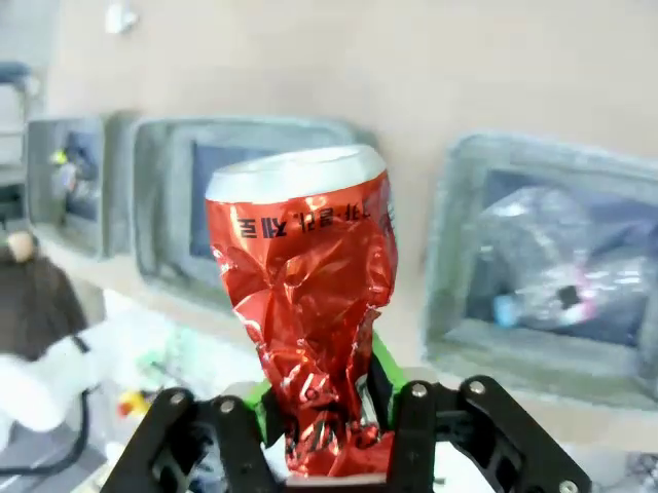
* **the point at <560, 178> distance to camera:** 30 centimeters
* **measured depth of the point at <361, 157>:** 10 centimeters
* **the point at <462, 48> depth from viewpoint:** 33 centimeters
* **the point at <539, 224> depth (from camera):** 31 centimeters
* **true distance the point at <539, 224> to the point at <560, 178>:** 5 centimeters
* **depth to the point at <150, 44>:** 46 centimeters
